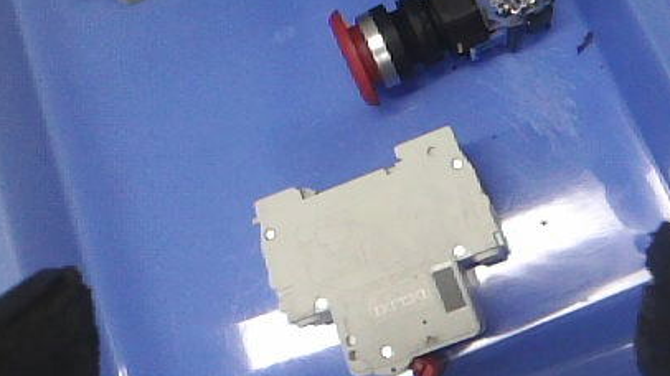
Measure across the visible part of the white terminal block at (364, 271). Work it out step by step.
Actual size ≈ 7.8 cm
Edges: (278, 306), (499, 219)
Size in the image = √((499 − 278)² + (306 − 219)²) = 238 px
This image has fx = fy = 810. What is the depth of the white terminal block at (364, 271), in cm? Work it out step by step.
Distance from the camera = focal length × actual size ÷ size in the image = 810 × 7.8 ÷ 238 = 26.5 cm
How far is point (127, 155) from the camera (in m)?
0.329
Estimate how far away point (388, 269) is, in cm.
26.1
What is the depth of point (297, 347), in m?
0.297
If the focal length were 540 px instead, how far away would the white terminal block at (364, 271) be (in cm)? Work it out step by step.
Distance from the camera = focal length × actual size ÷ size in the image = 540 × 7.8 ÷ 238 = 17.7 cm
